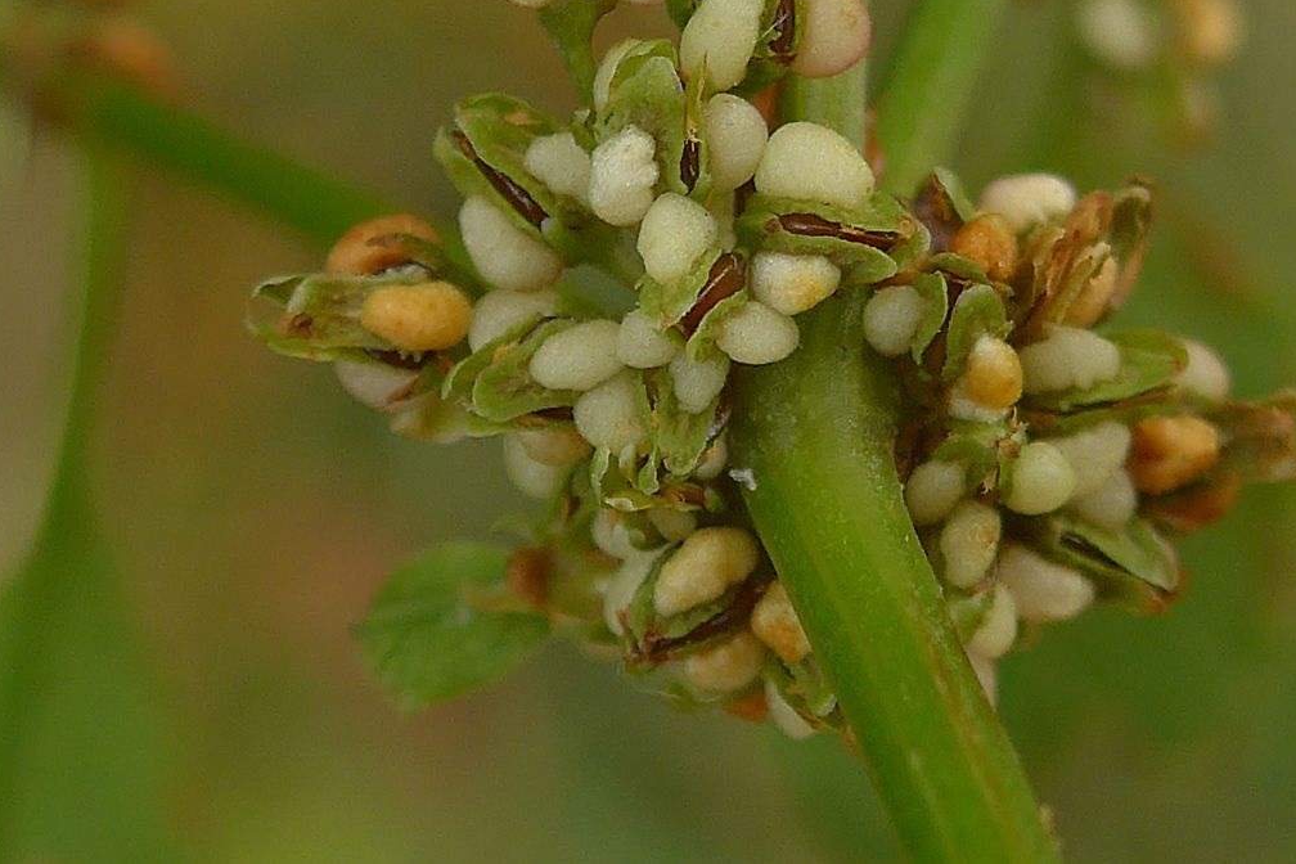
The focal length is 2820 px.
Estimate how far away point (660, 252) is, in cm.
3.4
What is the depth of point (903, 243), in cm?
3.5
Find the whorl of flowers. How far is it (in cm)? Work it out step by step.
Position in the image: (727, 284)
Edges: (464, 107), (1174, 593)
Size in the image = sqrt((1174 - 464)**2 + (593 - 107)**2) = 860 px
True size ~ 1.1 cm
Depth = focal length * true size / size in the image = 2820 * 1.1 / 860 = 3.6 cm
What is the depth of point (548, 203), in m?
0.036
